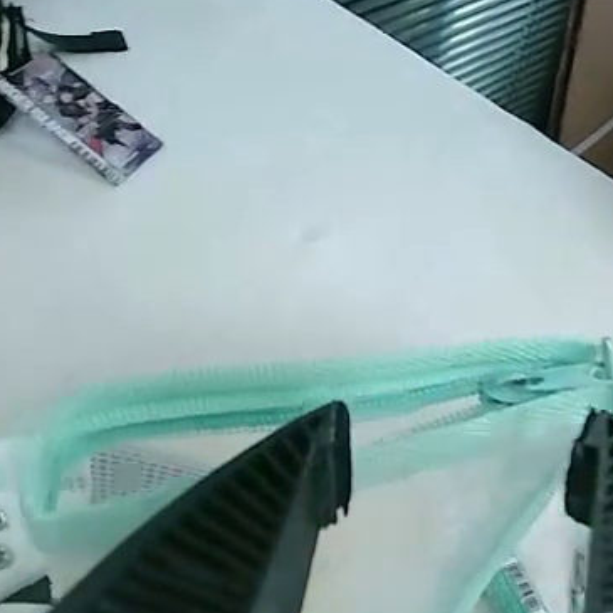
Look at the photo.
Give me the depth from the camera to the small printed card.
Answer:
0.468 m
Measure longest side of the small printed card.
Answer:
0.090 m
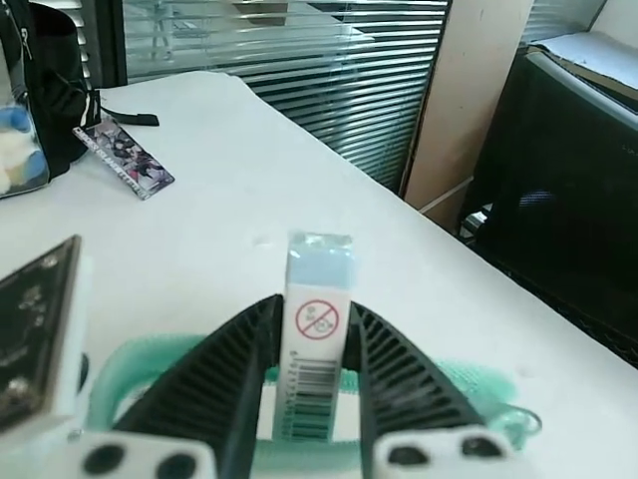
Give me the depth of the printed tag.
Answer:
0.455 m
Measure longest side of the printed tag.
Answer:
0.089 m
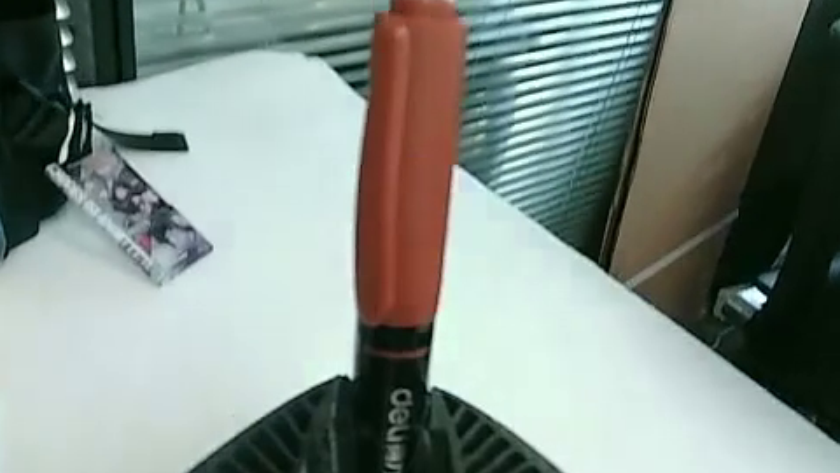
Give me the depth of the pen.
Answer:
0.121 m
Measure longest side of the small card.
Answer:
0.090 m
